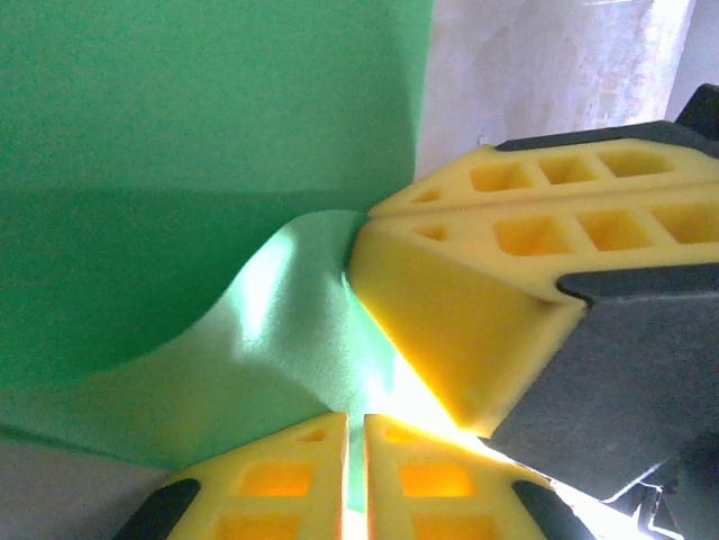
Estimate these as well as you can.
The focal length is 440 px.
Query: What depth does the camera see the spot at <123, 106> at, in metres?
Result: 0.048 m.
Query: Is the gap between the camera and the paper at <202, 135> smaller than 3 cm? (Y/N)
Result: N.
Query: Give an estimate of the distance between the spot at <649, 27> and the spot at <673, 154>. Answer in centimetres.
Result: 25.8 cm.
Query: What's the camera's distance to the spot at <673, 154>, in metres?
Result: 0.080 m.
